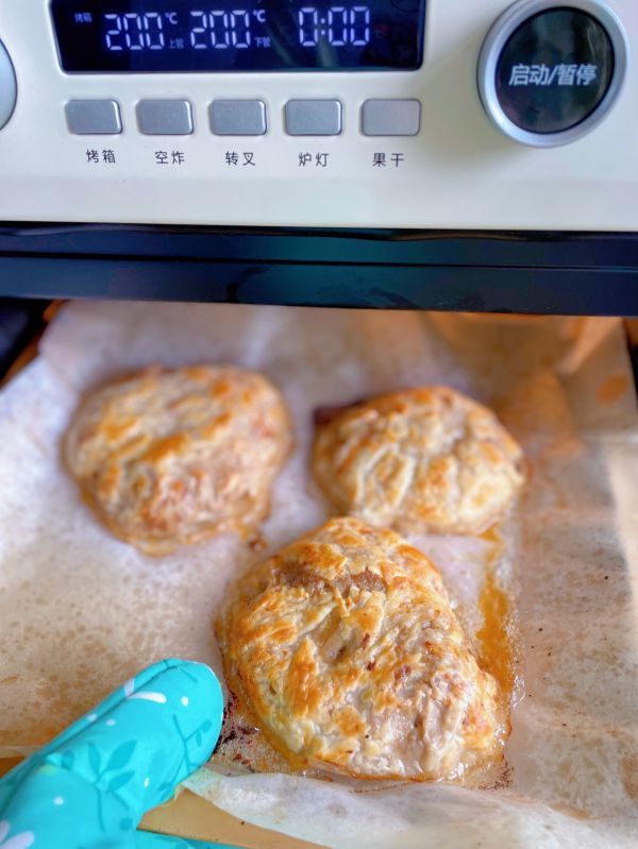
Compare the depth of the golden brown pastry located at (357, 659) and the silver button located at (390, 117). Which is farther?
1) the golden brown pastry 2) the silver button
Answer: 1) the golden brown pastry
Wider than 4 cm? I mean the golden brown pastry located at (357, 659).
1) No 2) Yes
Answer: 2) Yes
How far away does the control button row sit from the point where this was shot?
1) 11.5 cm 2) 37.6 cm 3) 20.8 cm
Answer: 2) 37.6 cm
